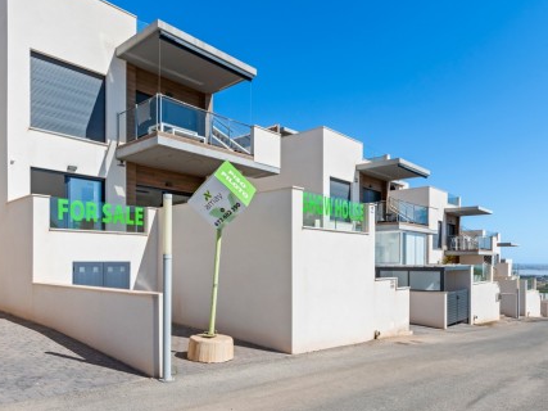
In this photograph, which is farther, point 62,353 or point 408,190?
point 408,190

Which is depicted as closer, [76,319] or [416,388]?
[416,388]

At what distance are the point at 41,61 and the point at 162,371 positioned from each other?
428 inches

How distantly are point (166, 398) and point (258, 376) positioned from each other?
2112 millimetres

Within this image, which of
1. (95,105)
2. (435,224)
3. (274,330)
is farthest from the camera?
(435,224)

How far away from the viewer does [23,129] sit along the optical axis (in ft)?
40.4

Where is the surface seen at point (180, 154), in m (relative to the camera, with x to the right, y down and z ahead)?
(-3.26, -1.76, 14.15)

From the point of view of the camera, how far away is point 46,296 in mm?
9970

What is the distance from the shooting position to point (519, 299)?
30945 millimetres

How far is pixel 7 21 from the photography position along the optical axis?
1216 centimetres

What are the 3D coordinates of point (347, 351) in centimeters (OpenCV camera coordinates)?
(196, 393, 1117)

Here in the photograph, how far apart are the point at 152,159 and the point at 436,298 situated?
1404 centimetres

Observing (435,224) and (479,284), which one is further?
(435,224)

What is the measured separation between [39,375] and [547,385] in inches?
371

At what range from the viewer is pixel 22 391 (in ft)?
20.7

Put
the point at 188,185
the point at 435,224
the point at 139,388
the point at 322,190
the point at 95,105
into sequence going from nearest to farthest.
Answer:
the point at 139,388
the point at 95,105
the point at 188,185
the point at 322,190
the point at 435,224

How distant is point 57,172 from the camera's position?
1304 cm

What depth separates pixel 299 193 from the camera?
10.6 meters

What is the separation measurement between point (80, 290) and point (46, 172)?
18.3ft

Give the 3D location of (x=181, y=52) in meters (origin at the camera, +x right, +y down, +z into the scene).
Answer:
(-3.32, -5.50, 14.63)

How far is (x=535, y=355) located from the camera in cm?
1218

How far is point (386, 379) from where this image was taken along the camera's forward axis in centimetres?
810

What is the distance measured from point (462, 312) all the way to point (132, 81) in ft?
62.5
